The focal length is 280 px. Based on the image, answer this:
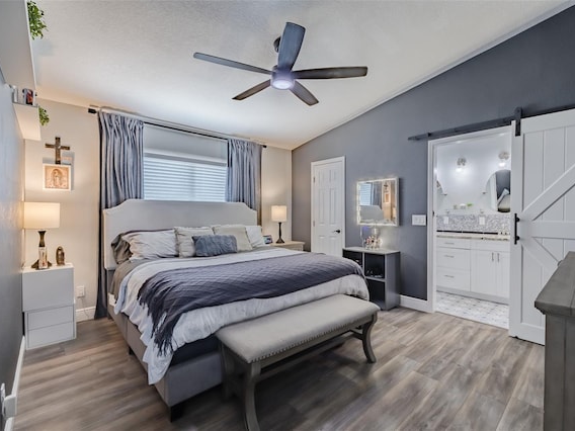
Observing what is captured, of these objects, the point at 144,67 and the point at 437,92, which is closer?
the point at 144,67

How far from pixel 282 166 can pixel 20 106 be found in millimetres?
3795

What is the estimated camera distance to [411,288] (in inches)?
144

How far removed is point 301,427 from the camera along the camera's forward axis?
1.64 meters

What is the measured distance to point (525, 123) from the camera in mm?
2659

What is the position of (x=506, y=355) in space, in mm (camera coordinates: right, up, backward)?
(1947, -1244, -2399)

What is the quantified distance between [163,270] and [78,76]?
2122 millimetres

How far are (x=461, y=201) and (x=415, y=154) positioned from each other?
5.66ft

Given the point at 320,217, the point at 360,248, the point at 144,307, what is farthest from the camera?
the point at 320,217

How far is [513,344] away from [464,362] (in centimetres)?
75

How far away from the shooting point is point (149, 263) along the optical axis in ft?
9.13

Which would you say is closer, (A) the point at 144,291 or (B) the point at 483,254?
(A) the point at 144,291

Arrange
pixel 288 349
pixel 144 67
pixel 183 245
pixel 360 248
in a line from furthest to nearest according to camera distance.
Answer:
pixel 360 248 → pixel 183 245 → pixel 144 67 → pixel 288 349

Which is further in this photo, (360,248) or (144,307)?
(360,248)

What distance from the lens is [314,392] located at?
196 cm

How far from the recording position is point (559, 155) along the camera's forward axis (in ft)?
8.13

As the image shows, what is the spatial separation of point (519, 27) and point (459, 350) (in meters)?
3.21

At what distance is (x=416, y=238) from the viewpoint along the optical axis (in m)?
3.62

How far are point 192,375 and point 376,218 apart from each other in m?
3.13

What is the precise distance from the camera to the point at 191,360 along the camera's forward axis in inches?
72.1

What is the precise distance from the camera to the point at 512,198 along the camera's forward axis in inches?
109

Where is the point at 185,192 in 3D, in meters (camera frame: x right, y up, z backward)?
(-1.50, 0.34, -4.28)

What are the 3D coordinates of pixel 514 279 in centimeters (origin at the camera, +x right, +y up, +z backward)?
(231, -65, -274)
